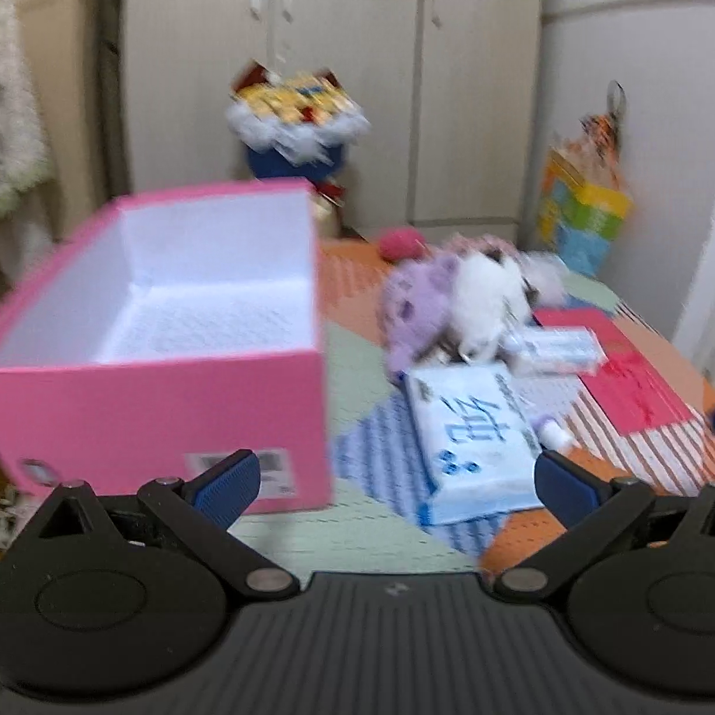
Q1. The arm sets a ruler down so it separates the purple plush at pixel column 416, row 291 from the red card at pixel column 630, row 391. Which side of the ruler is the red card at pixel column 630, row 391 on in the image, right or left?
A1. Right

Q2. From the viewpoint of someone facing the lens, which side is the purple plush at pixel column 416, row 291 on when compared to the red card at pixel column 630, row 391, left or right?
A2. Right

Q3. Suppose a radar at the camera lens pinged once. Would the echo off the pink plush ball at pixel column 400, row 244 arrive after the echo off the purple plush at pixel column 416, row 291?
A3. Yes

